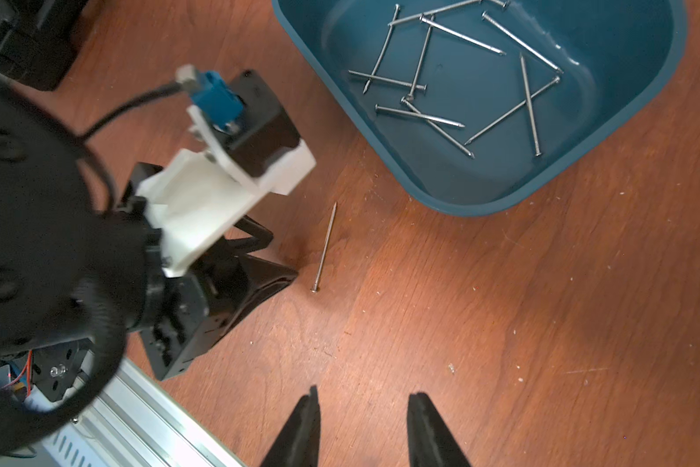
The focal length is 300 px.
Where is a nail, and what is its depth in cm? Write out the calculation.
Location: (425, 20)
Edges: (420, 18), (505, 54)
Size in pixels = sqrt((505 - 420)^2 + (54 - 18)^2) = 92 px
True size: about 7.5 cm
Distance = focal length * true size / size in pixels = 300 * 7.5 / 92 = 24.5 cm
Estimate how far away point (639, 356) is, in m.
0.190
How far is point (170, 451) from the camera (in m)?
0.276
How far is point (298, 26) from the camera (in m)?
0.241
